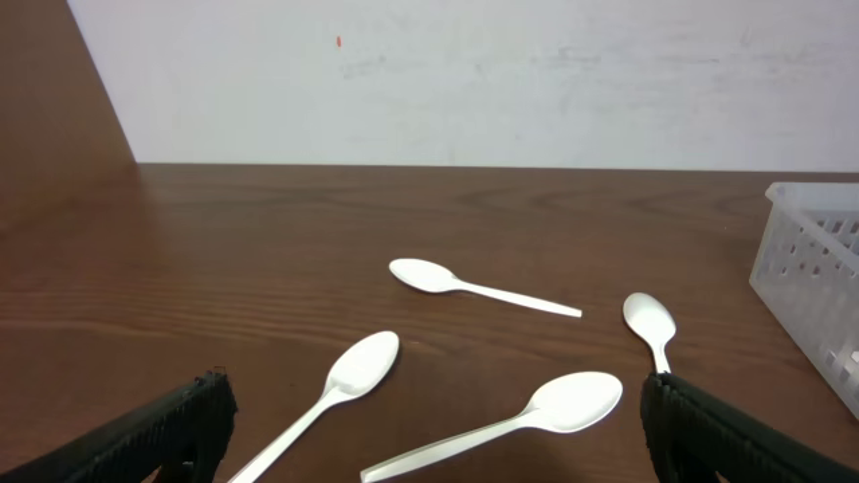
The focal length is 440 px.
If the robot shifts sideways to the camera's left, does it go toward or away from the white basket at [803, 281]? away from
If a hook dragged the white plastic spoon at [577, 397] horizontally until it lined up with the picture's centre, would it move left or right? left
